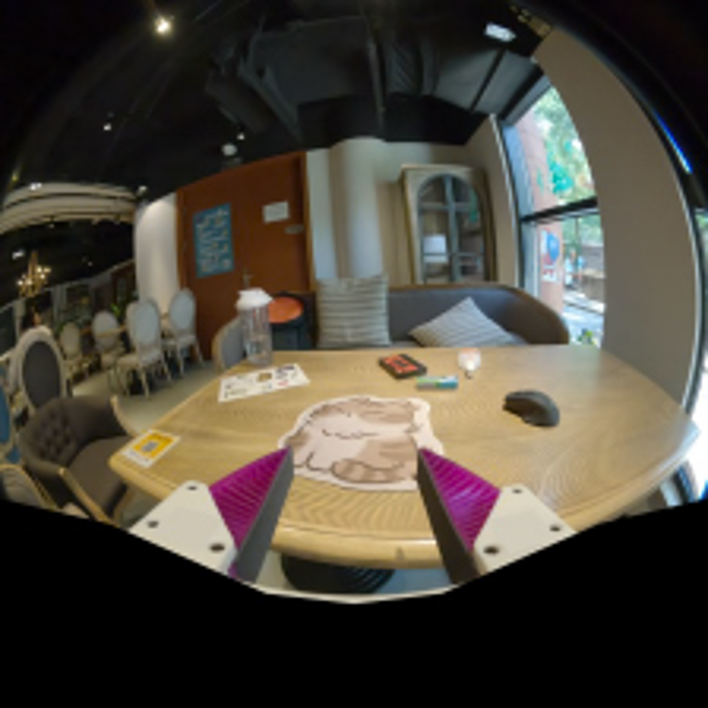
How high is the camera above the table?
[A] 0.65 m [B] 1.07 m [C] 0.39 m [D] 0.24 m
[D]
